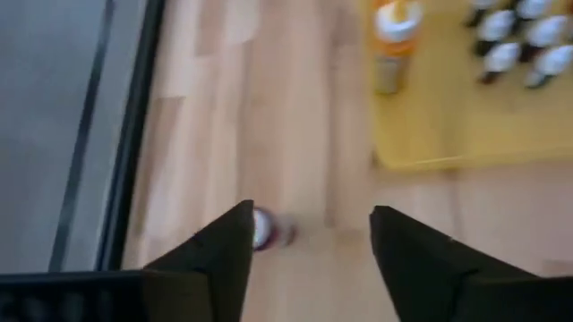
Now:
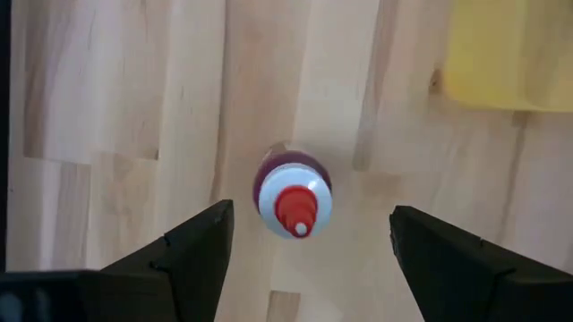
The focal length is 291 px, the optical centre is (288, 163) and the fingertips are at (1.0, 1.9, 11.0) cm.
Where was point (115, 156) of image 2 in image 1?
[179, 230]
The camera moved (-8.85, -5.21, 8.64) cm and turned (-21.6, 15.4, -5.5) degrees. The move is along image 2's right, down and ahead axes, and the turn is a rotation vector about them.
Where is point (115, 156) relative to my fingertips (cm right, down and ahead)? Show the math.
Match in image 1: (179, 230)
Lens distortion: small
With the camera's turn undone = (179, 230) rotated by (21.6, -15.4, 5.5) degrees = (77, 103)
Shift in y = 103 - 156 = -53 px
Pixels from centre = 103 - 163 = -60 px
Depth = (focal length * move down - pixels from centre * move ahead) / shift = (291 * (-5.21) - (-60) * 8.64) / (-53) = (-1516.11 - (-518.4)) / (-53) = -997.71 / (-53) = 18.8 cm
Right of the camera ~ -11.3 cm
Down from the camera ~ -0.5 cm
Offset = (right, down, depth) - fingertips = (-11.3, -0.5, 18.8) - (1.0, 1.9, 11.0) = (-12.3, -2.4, 7.8) cm
If I closed now, would that point be between the fingertips? no
